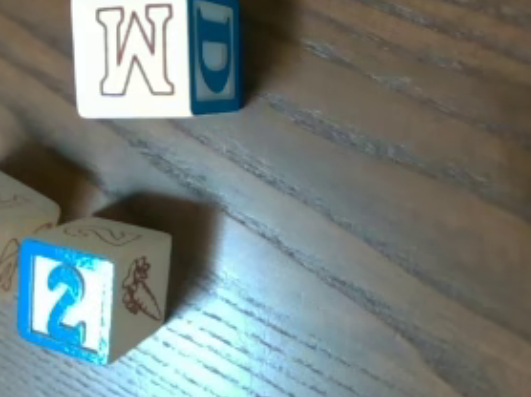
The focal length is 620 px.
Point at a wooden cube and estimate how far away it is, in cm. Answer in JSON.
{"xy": [96, 262], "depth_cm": 15.4}
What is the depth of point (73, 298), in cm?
15.8
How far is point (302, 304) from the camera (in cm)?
16.7
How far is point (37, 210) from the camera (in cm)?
18.4
